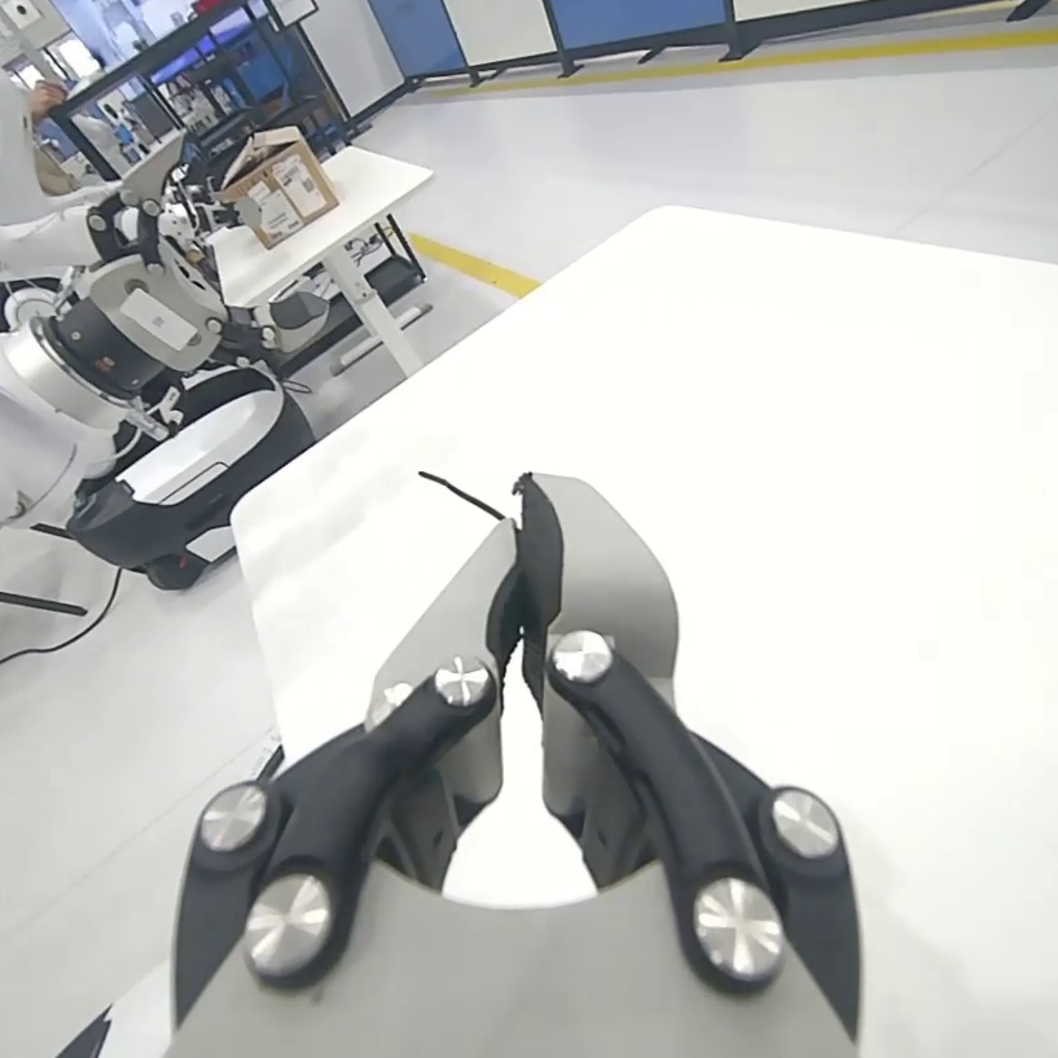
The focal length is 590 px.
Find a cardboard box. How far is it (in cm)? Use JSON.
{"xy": [273, 171], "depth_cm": 139.0}
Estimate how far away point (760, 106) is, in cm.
215.8
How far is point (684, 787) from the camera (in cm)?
6.6
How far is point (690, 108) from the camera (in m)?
2.404
